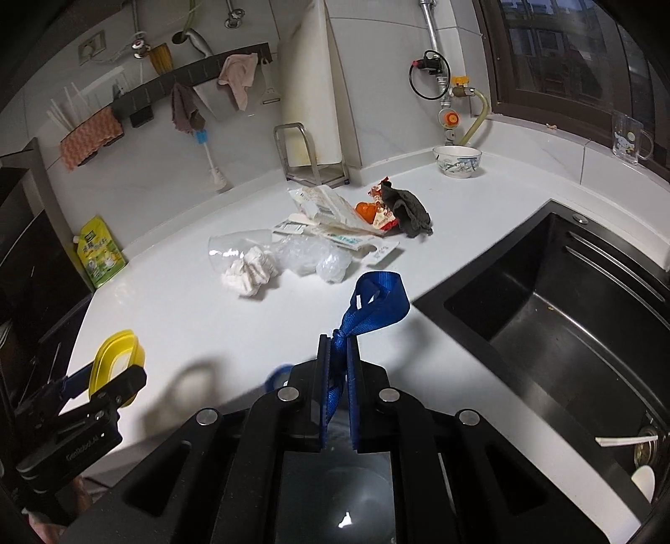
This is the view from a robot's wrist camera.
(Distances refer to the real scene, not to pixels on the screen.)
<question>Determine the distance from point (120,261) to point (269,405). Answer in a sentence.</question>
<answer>The actual distance between point (120,261) and point (269,405) is close to 75.5 cm.</answer>
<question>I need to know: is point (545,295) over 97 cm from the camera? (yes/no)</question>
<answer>no</answer>
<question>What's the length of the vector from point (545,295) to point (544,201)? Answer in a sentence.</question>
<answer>The real-world distance between point (545,295) and point (544,201) is approximately 20.2 cm.</answer>
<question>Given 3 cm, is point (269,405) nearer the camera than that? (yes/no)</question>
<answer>no</answer>
